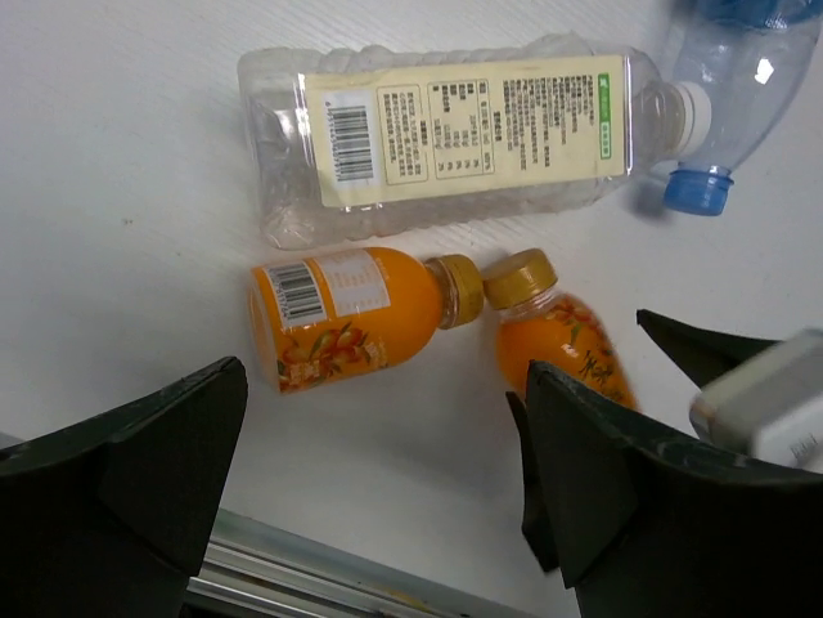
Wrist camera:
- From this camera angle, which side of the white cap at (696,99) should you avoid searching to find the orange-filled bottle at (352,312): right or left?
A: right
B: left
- A
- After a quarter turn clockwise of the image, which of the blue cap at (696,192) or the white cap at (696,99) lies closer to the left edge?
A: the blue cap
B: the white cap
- A
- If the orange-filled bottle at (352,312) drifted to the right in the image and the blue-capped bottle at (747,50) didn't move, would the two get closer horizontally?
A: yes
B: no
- A
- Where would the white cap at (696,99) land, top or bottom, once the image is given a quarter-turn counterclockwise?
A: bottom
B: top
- B
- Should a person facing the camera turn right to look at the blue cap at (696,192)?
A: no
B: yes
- A
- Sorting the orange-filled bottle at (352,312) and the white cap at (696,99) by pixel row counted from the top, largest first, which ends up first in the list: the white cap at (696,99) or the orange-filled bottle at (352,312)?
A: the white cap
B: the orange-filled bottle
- B
